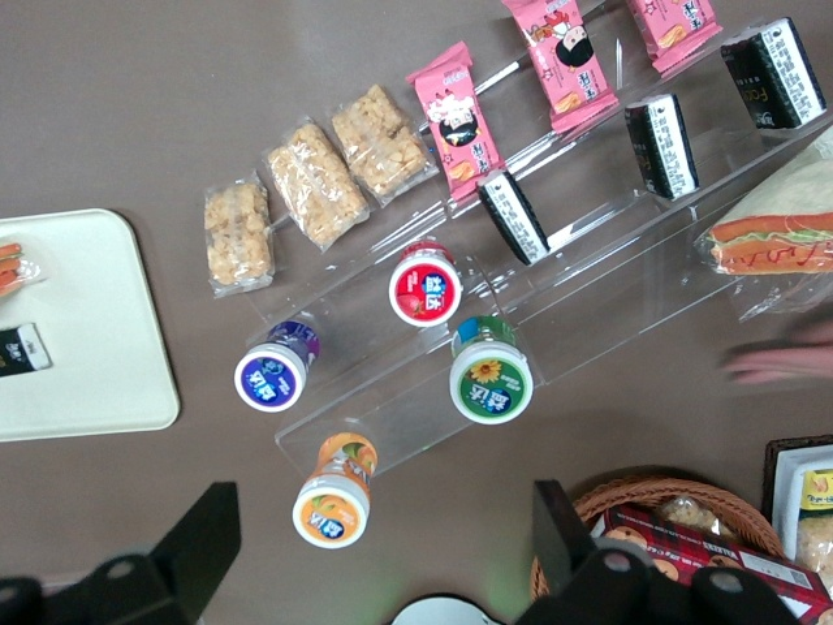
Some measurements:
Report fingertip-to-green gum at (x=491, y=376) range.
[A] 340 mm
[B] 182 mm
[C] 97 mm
[B] 182 mm
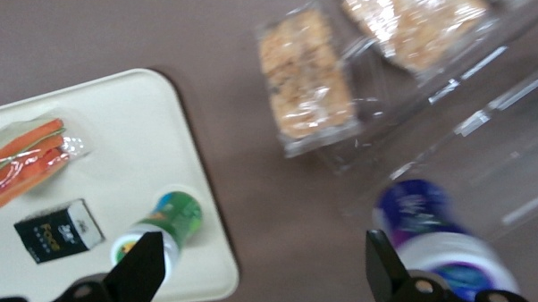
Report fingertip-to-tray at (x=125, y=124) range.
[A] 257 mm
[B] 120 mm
[A] 257 mm
